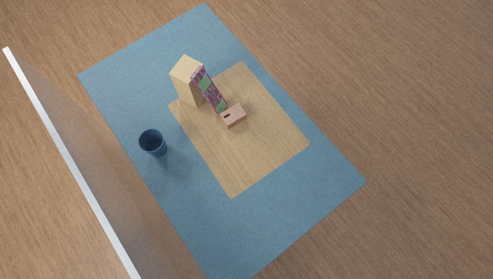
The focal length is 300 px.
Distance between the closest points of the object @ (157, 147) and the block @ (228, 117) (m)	0.228 metres
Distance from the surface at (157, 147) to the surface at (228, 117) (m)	0.295 metres
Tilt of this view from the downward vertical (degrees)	20 deg
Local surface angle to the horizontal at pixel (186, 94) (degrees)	90 deg
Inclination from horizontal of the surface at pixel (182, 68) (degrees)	0 deg
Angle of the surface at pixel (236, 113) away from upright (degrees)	90 deg
